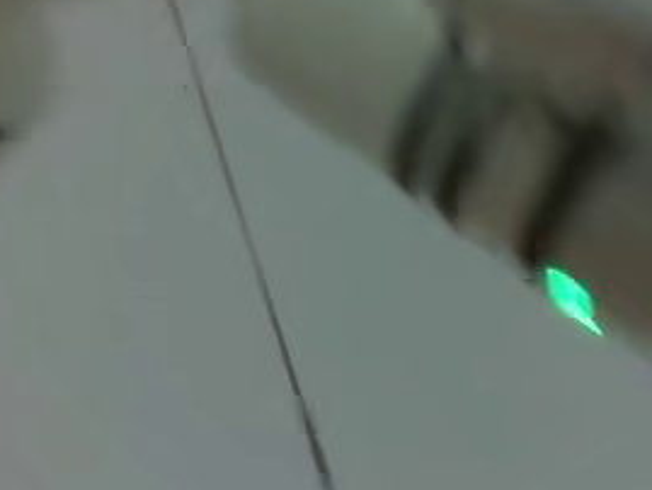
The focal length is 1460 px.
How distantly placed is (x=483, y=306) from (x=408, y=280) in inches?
1.83

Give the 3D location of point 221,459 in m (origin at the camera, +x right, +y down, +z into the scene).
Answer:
(-0.059, 0.120, 0.816)

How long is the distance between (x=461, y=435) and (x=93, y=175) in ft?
0.829

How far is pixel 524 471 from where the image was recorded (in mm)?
840

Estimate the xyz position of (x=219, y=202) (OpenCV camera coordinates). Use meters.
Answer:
(-0.059, -0.023, 0.813)

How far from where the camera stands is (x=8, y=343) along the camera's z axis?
0.800 m

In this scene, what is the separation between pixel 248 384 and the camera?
81.7 centimetres

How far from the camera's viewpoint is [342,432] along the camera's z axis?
2.710 ft

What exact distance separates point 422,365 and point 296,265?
3.62 inches

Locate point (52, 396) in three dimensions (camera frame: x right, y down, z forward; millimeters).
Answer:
(-150, 83, 804)

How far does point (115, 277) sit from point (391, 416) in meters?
0.173

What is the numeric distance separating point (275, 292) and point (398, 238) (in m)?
0.076

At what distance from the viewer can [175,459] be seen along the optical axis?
0.813 meters

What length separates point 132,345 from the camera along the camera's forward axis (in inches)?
31.84

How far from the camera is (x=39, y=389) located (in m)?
0.803

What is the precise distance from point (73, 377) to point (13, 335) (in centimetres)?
3.9

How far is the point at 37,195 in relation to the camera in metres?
0.800

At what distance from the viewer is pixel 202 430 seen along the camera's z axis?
2.672 feet
